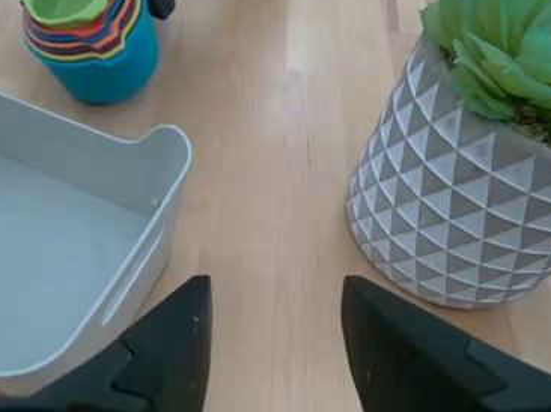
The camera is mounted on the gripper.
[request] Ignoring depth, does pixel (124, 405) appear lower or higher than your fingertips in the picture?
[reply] lower
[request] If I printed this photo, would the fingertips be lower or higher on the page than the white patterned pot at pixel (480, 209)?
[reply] lower
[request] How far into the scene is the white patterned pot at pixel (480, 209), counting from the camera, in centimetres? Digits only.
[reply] 21.7
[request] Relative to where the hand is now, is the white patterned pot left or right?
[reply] right
